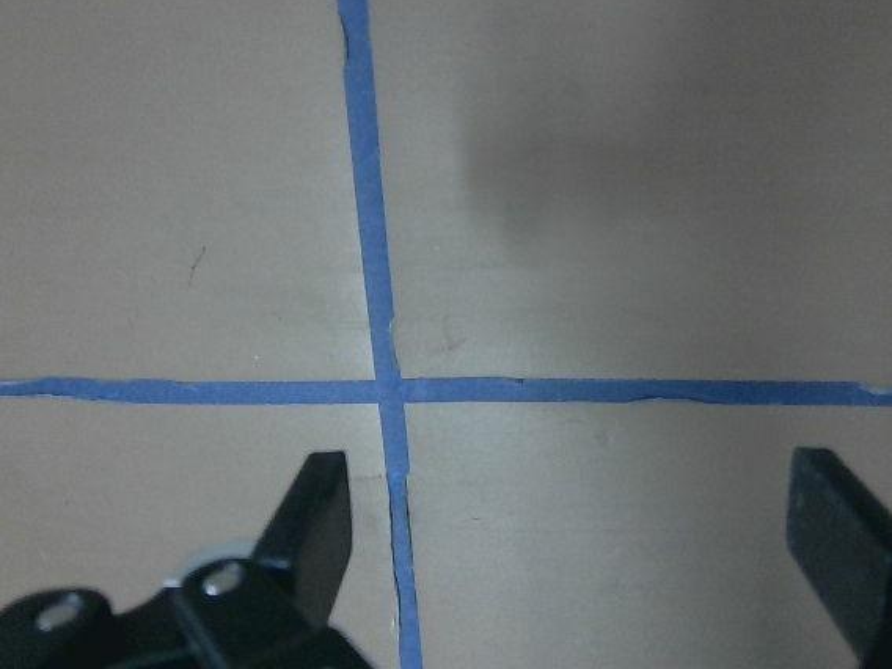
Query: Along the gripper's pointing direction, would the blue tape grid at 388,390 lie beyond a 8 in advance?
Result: no
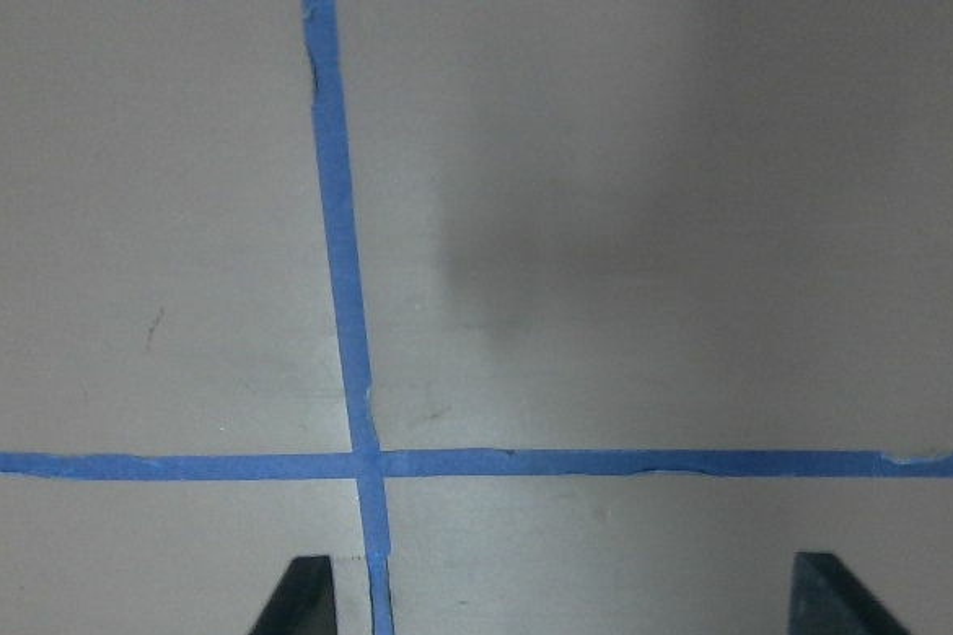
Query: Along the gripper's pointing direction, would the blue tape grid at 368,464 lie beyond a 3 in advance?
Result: yes
